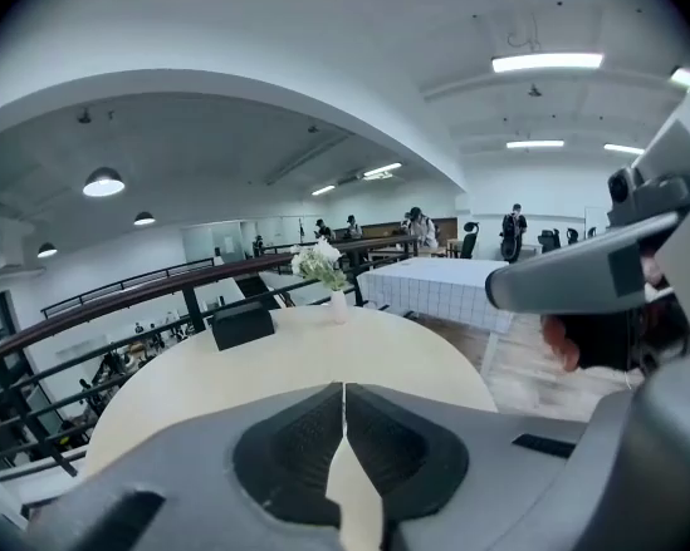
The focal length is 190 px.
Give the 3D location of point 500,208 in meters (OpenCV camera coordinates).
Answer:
(3.971, -1.773, 3.998)

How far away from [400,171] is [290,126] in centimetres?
328.4

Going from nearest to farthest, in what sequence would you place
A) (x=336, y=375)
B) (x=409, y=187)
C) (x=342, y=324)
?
(x=336, y=375) < (x=342, y=324) < (x=409, y=187)

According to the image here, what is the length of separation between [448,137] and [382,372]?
16.046 ft

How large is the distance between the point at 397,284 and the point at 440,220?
4849mm

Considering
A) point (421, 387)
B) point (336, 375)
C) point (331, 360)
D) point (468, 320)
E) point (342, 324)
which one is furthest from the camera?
point (468, 320)

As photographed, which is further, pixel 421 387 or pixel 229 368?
pixel 229 368

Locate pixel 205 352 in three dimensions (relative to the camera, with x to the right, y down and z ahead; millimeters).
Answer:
(-453, 242, 502)

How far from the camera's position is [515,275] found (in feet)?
0.222

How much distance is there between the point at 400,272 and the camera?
51.31 inches

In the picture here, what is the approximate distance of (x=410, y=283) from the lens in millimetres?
1156

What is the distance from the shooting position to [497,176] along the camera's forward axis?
3.853m

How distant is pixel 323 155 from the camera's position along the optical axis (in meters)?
4.327

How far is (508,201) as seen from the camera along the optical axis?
383.2cm

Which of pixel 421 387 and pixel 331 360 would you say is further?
pixel 331 360

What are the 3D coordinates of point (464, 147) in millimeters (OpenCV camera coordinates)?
(2938, -3228, 3837)

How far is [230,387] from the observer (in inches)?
14.19

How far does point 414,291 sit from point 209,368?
3.613 ft

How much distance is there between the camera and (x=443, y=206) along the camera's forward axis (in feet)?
15.792

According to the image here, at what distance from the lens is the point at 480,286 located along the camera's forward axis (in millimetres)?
867

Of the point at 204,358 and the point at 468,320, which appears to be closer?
the point at 204,358

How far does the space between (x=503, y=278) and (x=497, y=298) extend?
12 mm

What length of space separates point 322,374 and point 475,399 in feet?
1.077
